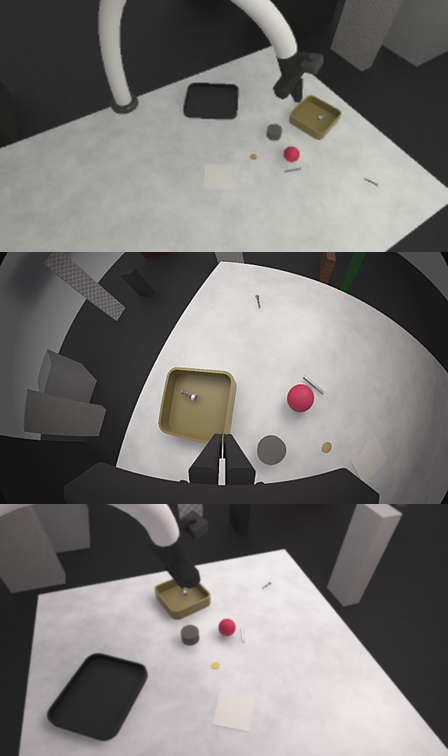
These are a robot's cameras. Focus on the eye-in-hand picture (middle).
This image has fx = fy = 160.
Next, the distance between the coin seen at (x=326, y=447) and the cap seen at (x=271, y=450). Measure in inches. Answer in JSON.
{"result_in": 4.2}

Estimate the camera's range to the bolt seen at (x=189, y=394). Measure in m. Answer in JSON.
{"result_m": 0.276}

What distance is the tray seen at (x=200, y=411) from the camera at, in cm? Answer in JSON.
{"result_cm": 27.6}

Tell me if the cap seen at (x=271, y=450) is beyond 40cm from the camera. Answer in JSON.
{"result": false}

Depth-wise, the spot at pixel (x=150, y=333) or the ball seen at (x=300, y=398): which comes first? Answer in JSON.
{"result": "ball seen at (x=300, y=398)"}

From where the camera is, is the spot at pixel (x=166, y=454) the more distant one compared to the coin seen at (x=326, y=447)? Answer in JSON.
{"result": true}

